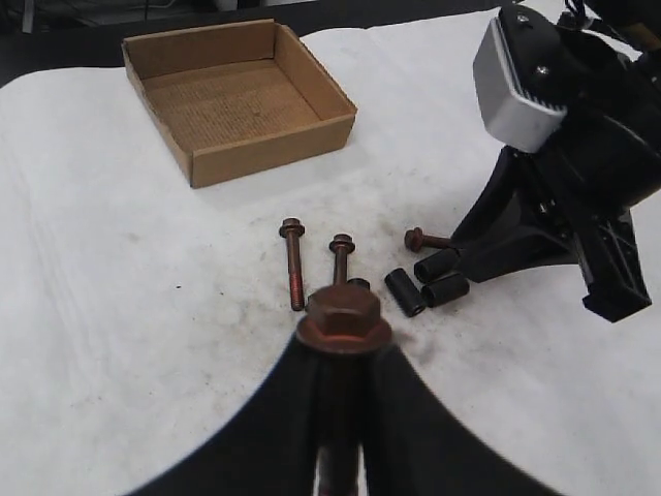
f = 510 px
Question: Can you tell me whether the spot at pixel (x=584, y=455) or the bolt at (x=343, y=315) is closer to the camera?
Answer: the bolt at (x=343, y=315)

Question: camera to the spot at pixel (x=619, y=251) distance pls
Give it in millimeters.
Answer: about 231mm

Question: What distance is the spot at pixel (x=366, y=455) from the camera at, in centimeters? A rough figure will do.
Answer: about 11cm

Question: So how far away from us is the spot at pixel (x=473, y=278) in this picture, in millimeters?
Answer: about 318mm

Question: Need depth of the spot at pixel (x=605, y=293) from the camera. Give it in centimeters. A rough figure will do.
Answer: about 22cm

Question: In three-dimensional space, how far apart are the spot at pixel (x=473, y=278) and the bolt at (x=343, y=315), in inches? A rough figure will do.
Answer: about 9in

